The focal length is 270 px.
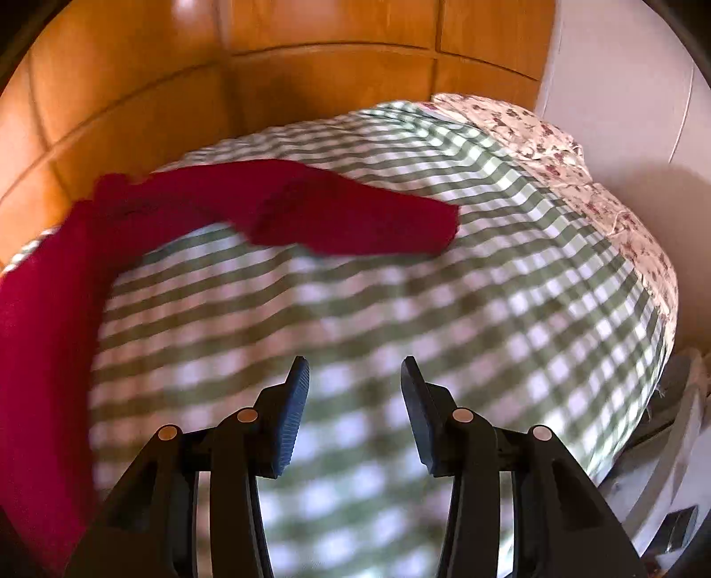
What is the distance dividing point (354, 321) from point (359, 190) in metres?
0.15

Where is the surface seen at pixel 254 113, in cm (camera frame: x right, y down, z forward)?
(-19.0, -34.3, 39.3)

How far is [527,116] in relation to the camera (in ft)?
1.41

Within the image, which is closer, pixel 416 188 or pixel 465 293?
pixel 465 293

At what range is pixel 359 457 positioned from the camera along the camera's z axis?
0.14 m

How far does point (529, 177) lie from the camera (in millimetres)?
349

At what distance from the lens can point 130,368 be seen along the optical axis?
159mm

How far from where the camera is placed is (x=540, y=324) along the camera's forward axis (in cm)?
20.1

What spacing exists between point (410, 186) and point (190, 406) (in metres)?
0.33

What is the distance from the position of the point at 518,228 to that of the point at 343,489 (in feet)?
1.03

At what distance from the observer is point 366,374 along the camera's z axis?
17.5 centimetres

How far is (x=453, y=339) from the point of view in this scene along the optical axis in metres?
0.19

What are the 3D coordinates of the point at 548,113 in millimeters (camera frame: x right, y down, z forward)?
(544, -536, 506)

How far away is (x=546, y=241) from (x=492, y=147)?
0.25 metres

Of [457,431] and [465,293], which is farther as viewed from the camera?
[465,293]

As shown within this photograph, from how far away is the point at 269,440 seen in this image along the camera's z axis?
69 millimetres
